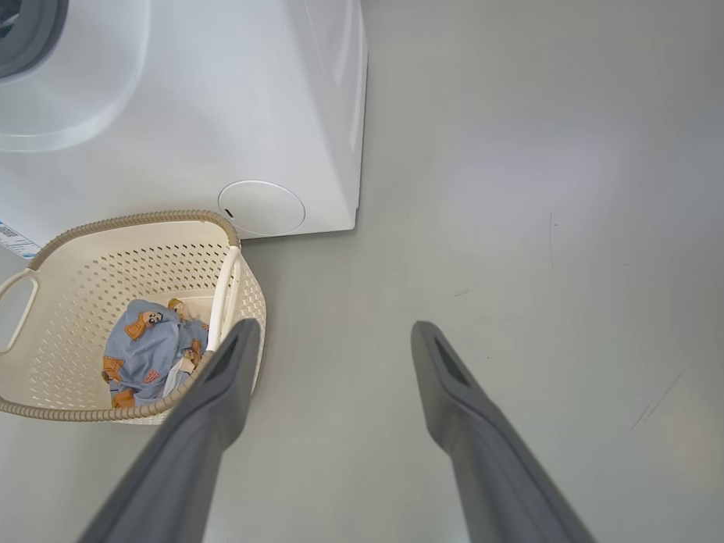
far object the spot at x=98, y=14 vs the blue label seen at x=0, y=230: the blue label seen at x=0, y=230
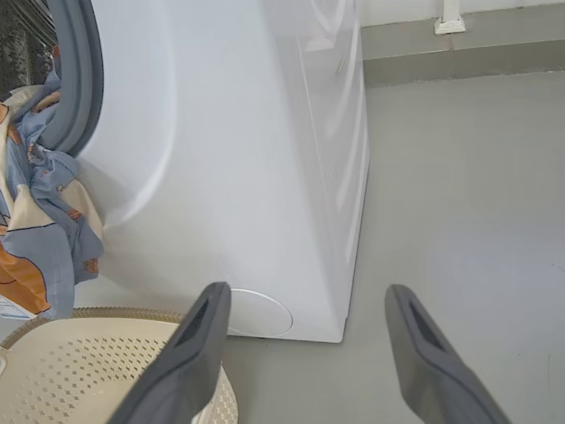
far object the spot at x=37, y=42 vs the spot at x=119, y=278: the spot at x=37, y=42
